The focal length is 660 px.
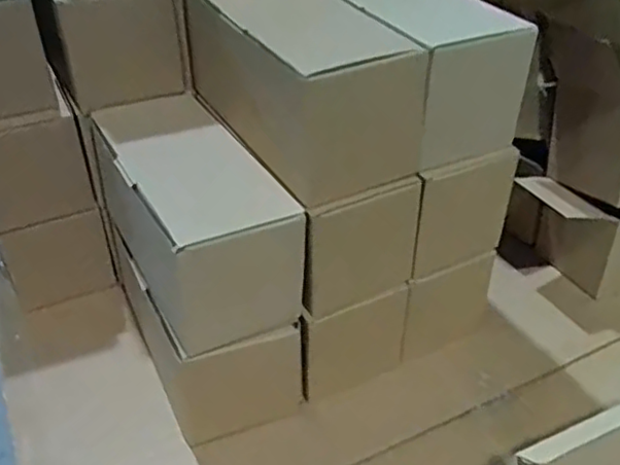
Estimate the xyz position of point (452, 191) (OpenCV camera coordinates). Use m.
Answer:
(0.109, -0.031, 0.509)

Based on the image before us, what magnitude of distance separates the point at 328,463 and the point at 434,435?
89 millimetres

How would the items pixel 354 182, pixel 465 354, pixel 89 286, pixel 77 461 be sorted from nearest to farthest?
pixel 354 182 < pixel 77 461 < pixel 465 354 < pixel 89 286

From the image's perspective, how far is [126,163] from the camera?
50.3 centimetres

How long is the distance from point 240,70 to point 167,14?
0.341 feet

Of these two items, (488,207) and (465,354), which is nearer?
(488,207)

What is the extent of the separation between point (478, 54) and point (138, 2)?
0.278 m

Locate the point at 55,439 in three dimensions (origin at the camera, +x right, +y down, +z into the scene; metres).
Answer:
(-0.201, 0.163, 0.523)

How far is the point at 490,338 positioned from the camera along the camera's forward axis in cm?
61.4

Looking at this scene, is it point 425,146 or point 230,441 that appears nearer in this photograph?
point 425,146

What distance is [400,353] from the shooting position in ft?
1.904

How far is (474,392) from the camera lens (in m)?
0.568

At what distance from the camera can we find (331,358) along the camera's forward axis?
544mm

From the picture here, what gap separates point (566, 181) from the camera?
637 millimetres

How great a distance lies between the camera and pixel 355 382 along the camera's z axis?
568 millimetres

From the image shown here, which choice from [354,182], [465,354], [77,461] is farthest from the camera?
[465,354]

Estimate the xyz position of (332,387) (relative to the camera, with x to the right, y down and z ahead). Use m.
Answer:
(0.019, 0.131, 0.560)

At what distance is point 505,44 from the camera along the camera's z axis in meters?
0.453

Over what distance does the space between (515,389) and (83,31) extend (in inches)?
18.39

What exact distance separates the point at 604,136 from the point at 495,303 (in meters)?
0.182

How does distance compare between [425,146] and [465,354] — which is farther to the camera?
[465,354]

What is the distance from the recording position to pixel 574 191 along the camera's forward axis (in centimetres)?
63.2

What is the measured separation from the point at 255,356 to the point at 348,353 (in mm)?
79
